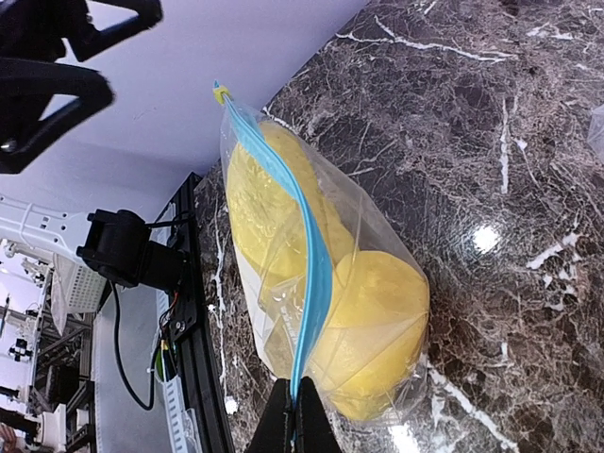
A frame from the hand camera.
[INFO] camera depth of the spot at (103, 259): 33.6 cm
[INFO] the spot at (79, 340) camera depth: 280.5 cm
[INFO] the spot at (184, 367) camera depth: 37.0 cm
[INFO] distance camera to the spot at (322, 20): 42.3 cm
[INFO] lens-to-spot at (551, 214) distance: 15.9 cm
